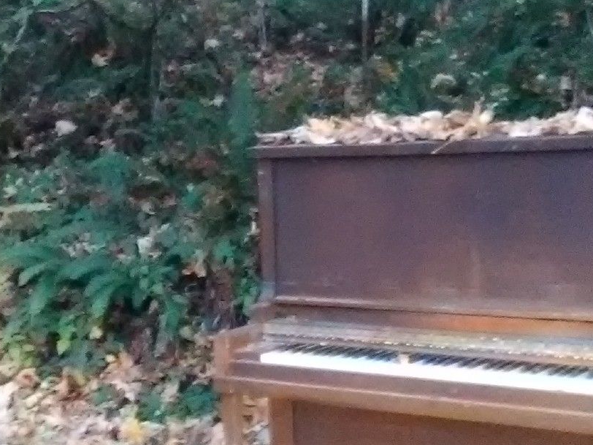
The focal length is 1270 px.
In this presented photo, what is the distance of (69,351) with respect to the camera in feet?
21.8

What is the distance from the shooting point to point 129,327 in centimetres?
675

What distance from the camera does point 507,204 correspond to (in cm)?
405

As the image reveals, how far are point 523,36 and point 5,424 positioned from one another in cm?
437

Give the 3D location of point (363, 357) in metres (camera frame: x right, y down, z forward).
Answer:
(0.21, 0.43, 4.04)

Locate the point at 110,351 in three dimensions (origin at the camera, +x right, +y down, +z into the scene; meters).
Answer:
(-0.98, 0.68, 6.68)

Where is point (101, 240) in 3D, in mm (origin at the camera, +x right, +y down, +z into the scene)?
(-1068, 100, 6888)

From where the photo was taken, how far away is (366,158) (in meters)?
4.31

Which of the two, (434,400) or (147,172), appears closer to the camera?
(434,400)

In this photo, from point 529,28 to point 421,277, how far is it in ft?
15.5

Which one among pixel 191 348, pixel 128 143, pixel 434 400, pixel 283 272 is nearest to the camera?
pixel 434 400

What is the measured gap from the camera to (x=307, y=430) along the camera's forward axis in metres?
4.57

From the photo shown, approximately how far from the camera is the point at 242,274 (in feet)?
21.4

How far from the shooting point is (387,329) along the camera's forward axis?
4.22m

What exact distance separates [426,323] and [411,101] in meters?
3.22

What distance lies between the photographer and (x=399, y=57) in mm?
8591

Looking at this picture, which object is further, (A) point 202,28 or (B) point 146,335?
(A) point 202,28

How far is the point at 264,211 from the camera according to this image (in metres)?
4.54

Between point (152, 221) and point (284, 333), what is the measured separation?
2.80 metres

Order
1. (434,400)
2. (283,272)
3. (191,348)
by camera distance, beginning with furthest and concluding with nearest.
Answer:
(191,348) > (283,272) > (434,400)

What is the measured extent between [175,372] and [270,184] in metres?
2.21

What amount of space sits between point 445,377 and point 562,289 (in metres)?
0.47
